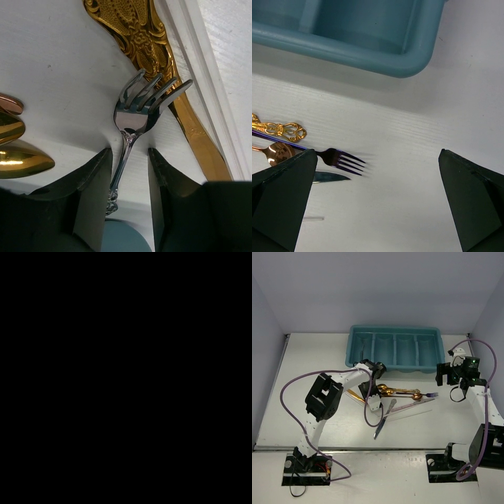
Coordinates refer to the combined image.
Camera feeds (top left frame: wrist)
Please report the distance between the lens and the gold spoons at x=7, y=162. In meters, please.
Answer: 0.146m.
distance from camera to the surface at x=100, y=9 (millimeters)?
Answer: 80mm.
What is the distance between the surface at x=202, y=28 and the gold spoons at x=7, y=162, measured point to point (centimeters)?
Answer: 14.6cm.
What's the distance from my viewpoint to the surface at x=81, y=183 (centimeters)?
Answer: 8.4cm.
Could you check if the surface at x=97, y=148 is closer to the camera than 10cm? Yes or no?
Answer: No.
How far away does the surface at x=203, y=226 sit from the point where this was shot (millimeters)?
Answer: 39mm.
